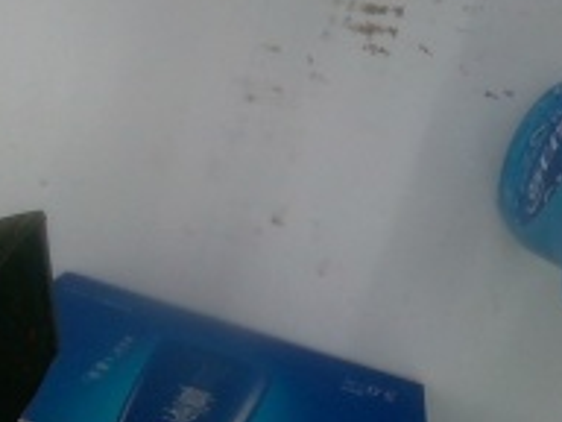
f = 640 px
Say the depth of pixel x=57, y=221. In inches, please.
I'd say 16.2 inches.

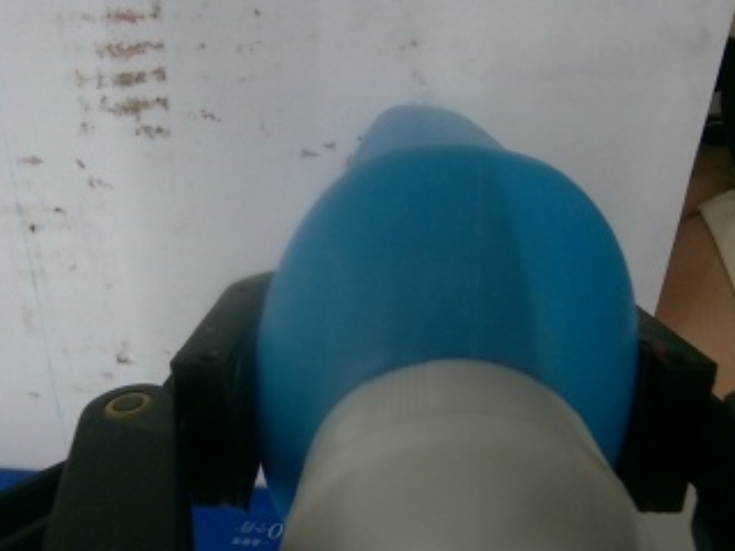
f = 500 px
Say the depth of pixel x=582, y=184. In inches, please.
I'd say 8.8 inches.

